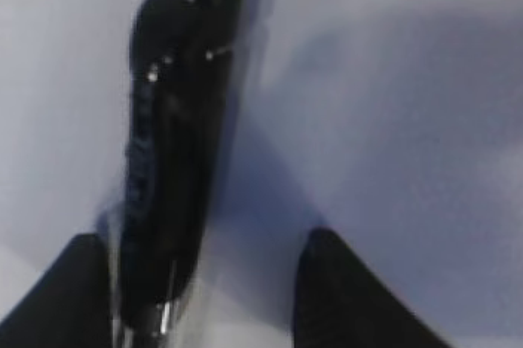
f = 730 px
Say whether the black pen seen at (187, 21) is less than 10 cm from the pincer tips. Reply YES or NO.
YES
